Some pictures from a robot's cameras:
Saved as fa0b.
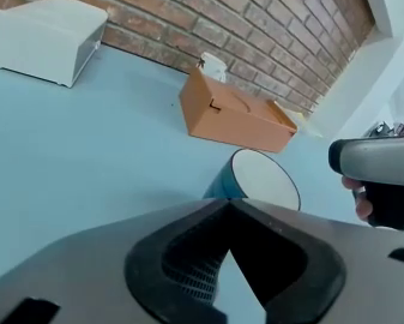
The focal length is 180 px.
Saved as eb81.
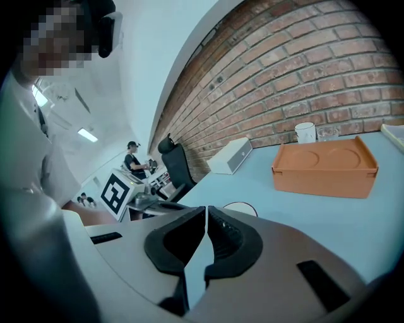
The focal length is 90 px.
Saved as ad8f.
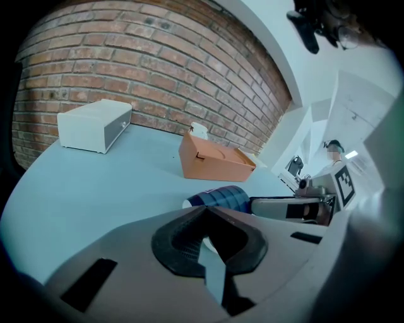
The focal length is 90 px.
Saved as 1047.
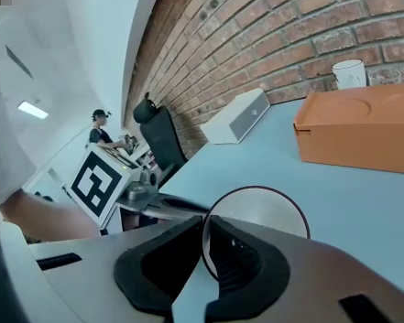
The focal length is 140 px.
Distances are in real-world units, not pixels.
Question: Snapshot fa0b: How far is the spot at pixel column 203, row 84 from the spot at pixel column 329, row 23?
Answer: 68.5 cm

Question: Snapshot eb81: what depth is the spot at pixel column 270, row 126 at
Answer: 40.1 cm

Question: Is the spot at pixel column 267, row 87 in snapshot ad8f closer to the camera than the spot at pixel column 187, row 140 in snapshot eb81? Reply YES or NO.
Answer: YES

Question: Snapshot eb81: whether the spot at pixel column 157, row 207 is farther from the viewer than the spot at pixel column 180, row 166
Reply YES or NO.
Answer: NO

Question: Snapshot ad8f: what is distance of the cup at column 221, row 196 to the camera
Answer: 12.9 cm

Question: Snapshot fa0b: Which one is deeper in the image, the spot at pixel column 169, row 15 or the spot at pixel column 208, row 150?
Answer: The spot at pixel column 169, row 15

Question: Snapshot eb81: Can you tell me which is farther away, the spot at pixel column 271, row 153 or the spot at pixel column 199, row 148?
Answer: The spot at pixel column 199, row 148

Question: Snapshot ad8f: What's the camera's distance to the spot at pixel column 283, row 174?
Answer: 101.1 cm

